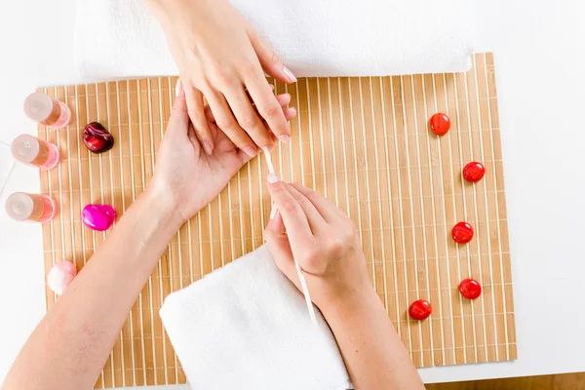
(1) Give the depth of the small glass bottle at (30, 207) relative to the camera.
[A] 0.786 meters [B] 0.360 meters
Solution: A
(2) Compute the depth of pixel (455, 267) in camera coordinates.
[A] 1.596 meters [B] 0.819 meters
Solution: B
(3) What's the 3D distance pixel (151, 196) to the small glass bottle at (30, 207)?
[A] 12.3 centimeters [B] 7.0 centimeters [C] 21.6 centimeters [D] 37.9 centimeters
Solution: A
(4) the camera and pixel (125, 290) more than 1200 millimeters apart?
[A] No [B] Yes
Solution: A
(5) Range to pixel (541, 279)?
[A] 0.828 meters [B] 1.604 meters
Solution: A
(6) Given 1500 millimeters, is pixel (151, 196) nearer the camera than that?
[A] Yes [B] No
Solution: A
